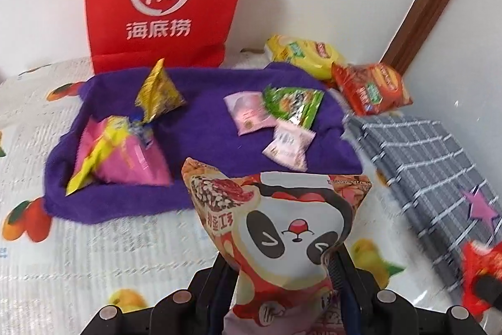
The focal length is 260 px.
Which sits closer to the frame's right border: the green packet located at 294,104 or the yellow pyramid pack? The green packet
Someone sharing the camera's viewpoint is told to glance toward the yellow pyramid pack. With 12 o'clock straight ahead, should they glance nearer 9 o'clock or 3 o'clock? 9 o'clock
